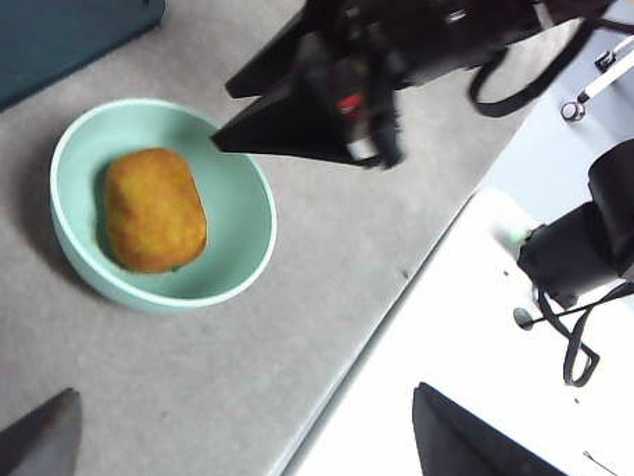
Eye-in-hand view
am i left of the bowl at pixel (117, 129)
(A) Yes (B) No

B

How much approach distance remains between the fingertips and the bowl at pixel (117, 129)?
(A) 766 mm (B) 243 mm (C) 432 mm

B

